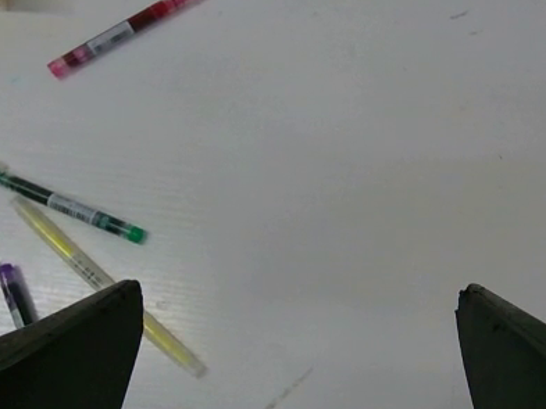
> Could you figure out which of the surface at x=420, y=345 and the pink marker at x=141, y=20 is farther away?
the pink marker at x=141, y=20
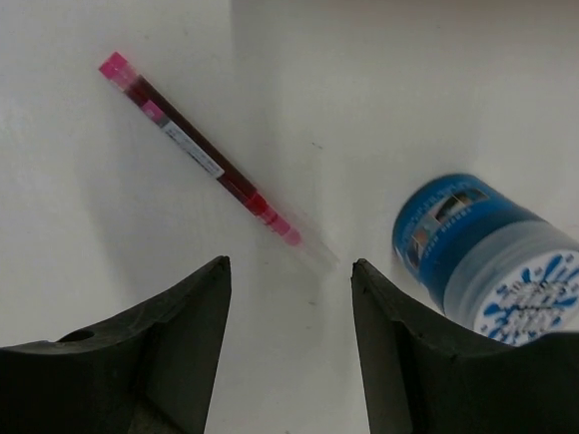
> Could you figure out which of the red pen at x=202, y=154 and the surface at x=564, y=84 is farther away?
the surface at x=564, y=84
